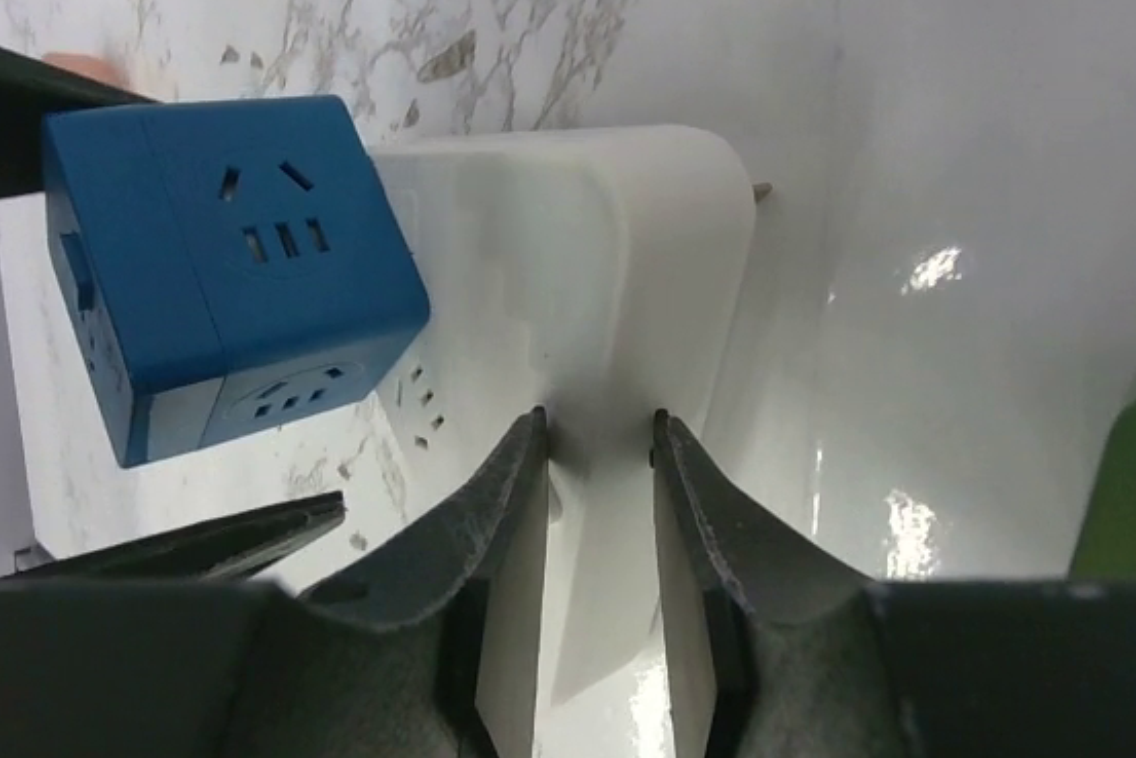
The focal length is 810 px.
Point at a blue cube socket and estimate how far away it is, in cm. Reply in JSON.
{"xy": [235, 268], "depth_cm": 15.4}
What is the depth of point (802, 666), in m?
0.045
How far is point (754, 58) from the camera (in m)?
0.159
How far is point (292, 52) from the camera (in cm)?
26.6
